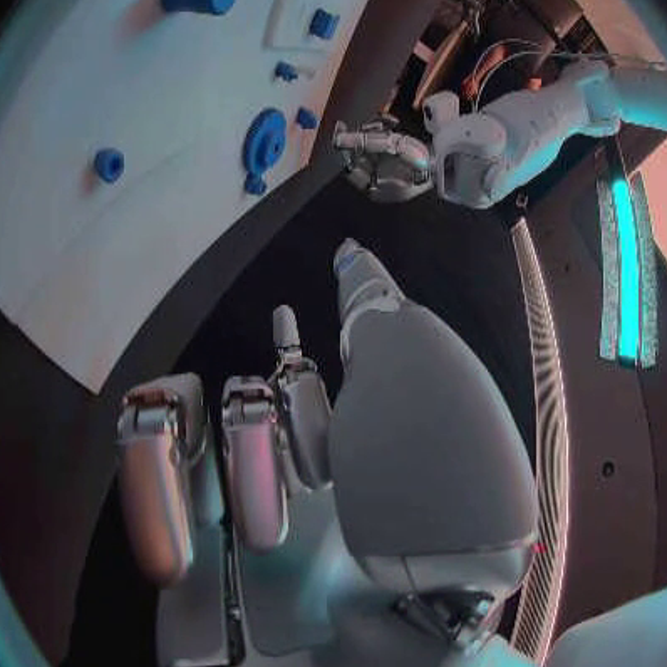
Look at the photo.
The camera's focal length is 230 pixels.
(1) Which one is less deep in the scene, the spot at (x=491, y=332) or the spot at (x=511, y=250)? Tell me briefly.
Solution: the spot at (x=491, y=332)
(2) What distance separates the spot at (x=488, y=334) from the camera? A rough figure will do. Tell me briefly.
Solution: Somewhere near 115 cm.
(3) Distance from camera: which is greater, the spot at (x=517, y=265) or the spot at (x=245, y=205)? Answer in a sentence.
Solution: The more distant is the spot at (x=517, y=265).
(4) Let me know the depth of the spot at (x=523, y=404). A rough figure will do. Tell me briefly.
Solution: Depth: 107 cm.
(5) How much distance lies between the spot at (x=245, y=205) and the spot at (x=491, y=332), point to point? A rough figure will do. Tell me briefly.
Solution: Roughly 141 cm.
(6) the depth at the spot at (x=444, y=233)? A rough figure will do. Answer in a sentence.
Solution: It's roughly 136 cm from the lens.
